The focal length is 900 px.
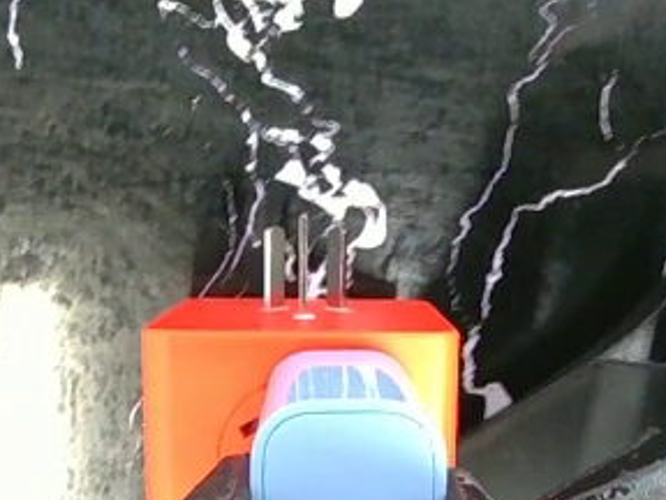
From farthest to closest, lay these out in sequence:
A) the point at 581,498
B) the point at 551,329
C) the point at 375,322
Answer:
the point at 551,329 → the point at 375,322 → the point at 581,498

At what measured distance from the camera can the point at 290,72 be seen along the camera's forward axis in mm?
230

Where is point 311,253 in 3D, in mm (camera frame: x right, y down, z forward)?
(-5, 1, 232)

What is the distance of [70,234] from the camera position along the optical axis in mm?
223

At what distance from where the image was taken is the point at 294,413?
122 mm

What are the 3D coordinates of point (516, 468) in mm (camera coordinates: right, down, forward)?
(45, 53, 214)

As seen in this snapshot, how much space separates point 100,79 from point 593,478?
5.74 inches

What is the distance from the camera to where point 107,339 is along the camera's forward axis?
0.739ft

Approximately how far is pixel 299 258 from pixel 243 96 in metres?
0.042

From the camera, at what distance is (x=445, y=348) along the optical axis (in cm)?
16.8

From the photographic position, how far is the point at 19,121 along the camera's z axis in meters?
0.221

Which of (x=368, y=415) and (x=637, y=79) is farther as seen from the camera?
(x=637, y=79)

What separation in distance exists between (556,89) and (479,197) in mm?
35

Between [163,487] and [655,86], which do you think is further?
[655,86]

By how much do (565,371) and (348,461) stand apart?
0.129 meters

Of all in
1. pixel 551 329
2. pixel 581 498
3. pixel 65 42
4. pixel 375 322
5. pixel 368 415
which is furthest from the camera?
pixel 551 329

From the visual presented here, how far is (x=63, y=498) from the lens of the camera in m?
0.225

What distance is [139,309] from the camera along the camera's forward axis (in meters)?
0.226

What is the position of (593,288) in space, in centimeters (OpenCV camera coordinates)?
(7.1, 1.1, 24.5)

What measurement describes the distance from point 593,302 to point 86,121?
0.139 meters

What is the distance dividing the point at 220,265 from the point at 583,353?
0.102 metres

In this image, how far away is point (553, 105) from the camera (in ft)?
0.791

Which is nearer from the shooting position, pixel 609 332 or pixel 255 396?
pixel 255 396
